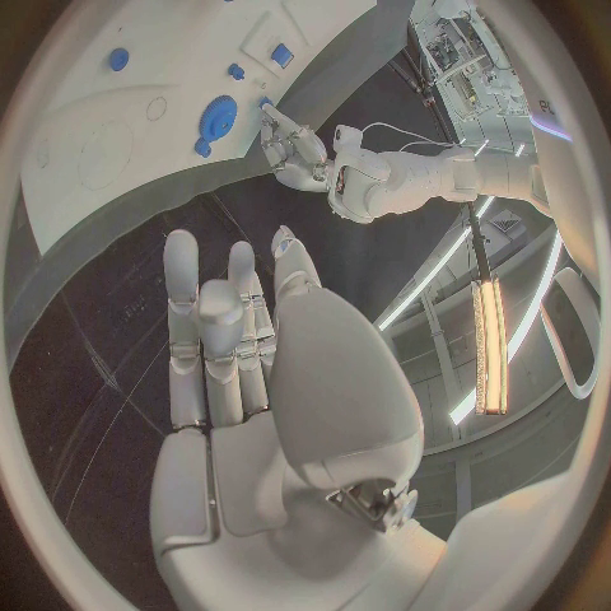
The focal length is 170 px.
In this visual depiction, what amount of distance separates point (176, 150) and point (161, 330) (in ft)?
2.00

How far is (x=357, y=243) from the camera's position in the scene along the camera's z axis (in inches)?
43.36

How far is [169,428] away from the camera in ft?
1.59

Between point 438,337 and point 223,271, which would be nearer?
point 223,271

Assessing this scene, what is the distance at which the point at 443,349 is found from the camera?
172.9cm

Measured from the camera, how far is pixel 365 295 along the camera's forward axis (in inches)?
50.17

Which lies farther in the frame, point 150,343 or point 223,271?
point 223,271

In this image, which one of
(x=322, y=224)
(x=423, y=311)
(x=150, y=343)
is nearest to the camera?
(x=150, y=343)

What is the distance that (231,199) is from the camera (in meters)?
0.81

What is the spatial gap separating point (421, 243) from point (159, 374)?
173.1 centimetres

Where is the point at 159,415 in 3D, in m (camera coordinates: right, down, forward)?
(-0.531, 0.337, 0.470)

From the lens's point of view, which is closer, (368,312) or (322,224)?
(322,224)

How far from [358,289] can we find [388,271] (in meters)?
0.27

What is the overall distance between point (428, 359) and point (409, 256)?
1897mm

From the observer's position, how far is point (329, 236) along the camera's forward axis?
105.8 centimetres

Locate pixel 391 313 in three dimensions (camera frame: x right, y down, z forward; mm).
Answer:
(1361, 107, 2339)

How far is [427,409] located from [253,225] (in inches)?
110.29

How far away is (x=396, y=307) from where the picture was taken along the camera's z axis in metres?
2.32

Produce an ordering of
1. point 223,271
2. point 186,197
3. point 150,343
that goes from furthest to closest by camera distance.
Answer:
point 223,271 → point 150,343 → point 186,197

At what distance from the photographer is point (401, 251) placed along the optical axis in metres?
1.14

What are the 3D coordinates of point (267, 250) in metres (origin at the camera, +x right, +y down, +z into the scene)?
(-0.182, -0.251, 0.956)

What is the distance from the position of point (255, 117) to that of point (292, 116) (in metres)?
0.16

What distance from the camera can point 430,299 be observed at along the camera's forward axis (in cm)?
245.4
